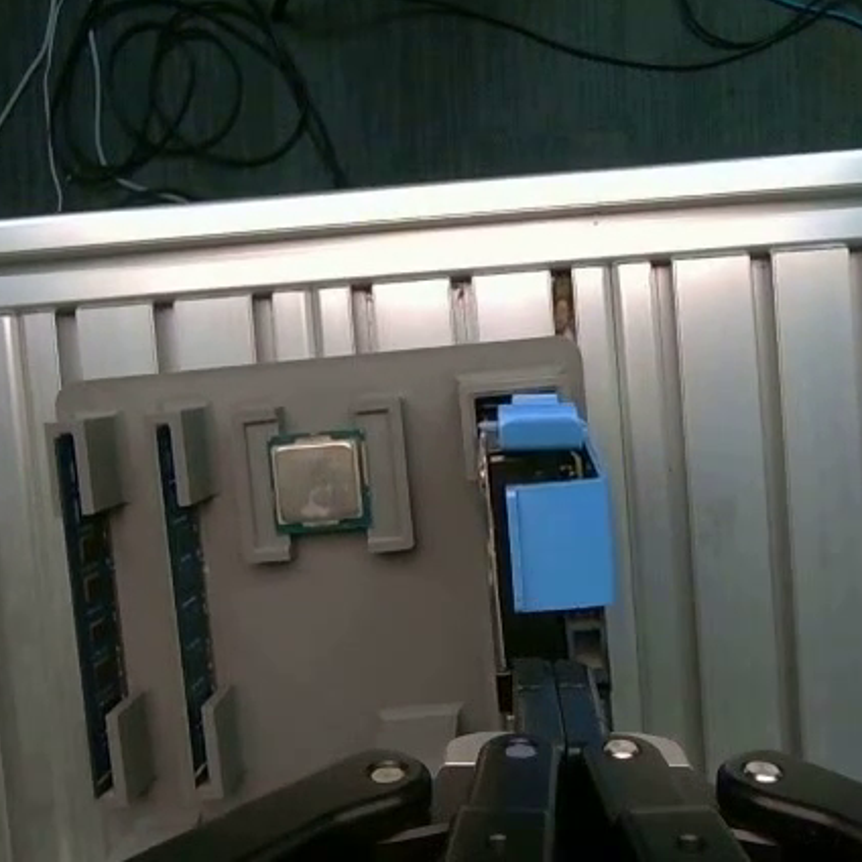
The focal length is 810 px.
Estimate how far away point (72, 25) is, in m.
1.153
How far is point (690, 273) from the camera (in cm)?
32.1
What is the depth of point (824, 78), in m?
1.158
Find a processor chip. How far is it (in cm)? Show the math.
Position in the image: (318, 470)
Endpoints: (315, 435), (323, 529)
Span in the image = sqrt((323 - 315)^2 + (529 - 435)^2) = 94 px
Physical span ≈ 3.6 cm
Depth = focal length * physical span / span in the image = 810 * 3.6 / 94 = 31.0 cm
